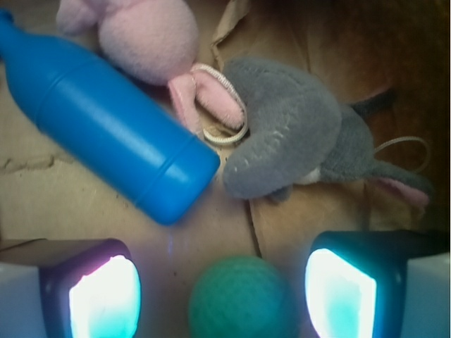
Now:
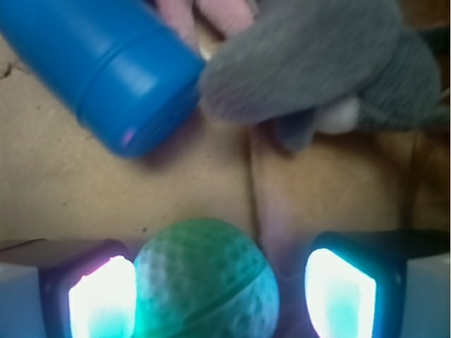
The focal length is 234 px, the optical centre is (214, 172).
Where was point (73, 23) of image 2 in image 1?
[131, 145]
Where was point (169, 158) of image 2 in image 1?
[188, 215]
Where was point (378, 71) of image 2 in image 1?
[329, 152]
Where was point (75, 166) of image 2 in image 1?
[118, 232]
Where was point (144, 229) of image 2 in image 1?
[175, 273]
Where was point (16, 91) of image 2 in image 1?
[62, 178]
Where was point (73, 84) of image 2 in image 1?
[135, 185]
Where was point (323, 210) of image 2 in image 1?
[304, 238]
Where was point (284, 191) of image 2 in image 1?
[275, 229]
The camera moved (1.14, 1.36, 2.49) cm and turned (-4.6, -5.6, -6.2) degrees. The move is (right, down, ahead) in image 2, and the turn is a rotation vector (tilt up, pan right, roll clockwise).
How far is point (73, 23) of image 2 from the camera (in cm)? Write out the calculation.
Match in image 1: (131, 145)
Lens distortion: too large to triangulate
Depth by eye ≈ 4.2 cm
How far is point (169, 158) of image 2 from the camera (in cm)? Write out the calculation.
Match in image 1: (188, 215)
Lens distortion: small
Corrected for the turn = (188, 215) rotated by (4.6, 5.6, 6.2) degrees = (208, 194)
Parallax in x = 208 - 169 = 39 px
Pixels from centre = 208 - 214 = -6 px
Depth = (focal length * move right - pixels from centre * move ahead) / parallax = (234 * 1.14 - (-6) * 2.49) / 39 = (266.76 - (-14.94)) / 39 = 281.7 / 39 = 7.2 cm
